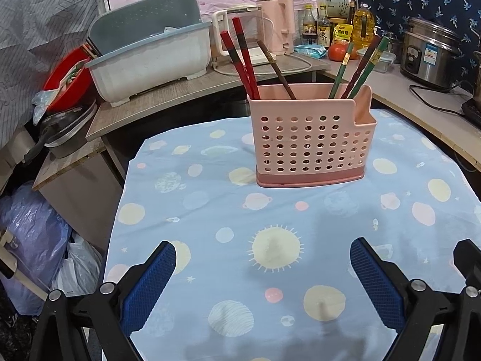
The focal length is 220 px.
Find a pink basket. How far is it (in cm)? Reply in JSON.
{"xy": [311, 139], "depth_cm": 29.4}
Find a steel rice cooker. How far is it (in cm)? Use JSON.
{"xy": [430, 54], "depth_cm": 52.0}
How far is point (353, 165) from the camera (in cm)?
33.5
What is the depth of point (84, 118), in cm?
54.2
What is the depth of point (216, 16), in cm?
57.8
